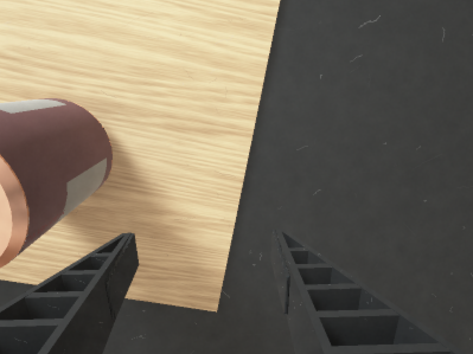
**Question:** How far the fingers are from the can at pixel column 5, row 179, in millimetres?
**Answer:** 85 millimetres.

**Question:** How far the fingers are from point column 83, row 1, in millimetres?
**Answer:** 179 millimetres.

